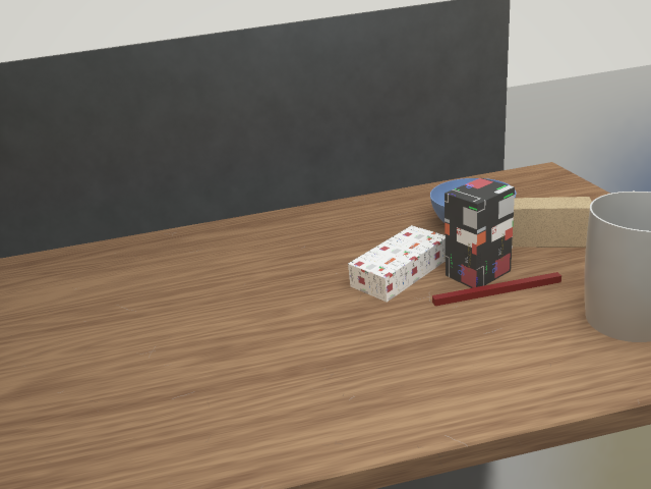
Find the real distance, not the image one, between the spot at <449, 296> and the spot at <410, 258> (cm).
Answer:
7 cm
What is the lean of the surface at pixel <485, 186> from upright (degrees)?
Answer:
90 degrees
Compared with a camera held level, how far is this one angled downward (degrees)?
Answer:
27 degrees
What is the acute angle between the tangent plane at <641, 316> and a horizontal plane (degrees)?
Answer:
84 degrees
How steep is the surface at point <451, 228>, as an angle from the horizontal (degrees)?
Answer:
90 degrees
